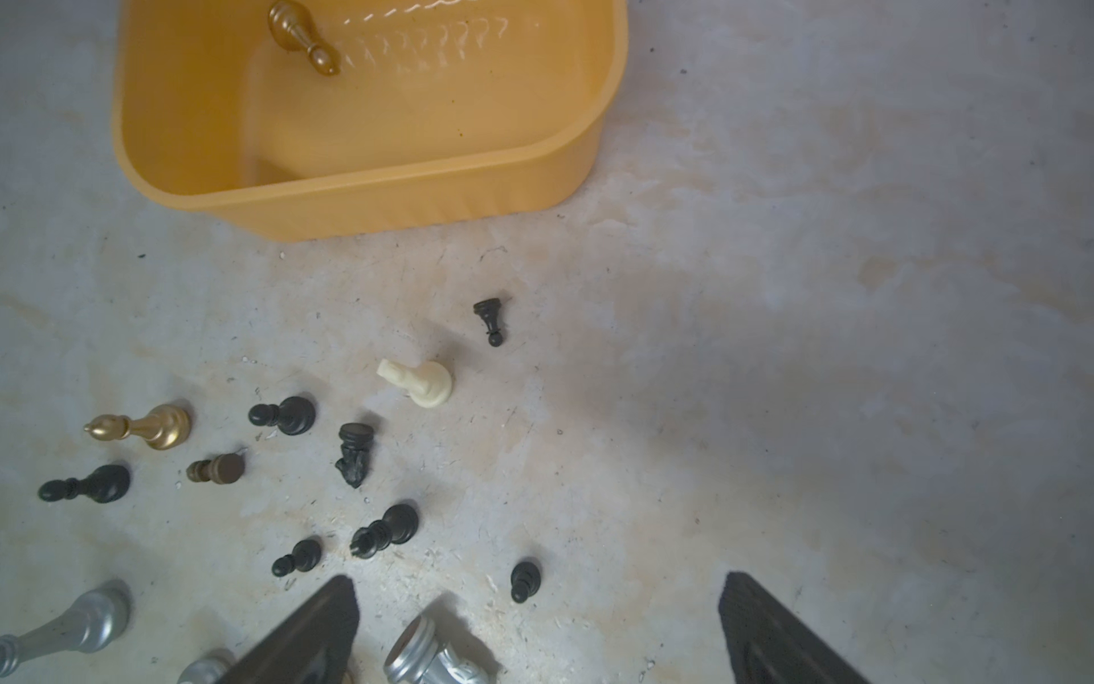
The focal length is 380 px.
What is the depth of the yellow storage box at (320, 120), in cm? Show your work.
Physical size ≈ 22.7 cm
Edge pixels: (111, 120), (603, 120)
Size in the image = 603 - 111 = 492 px
Distance from the camera = focal length * physical size / size in the image = 380 * 22.7 / 492 = 17.5 cm
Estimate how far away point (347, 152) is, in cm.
24.0
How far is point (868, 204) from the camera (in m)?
0.20
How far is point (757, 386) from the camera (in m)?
0.20
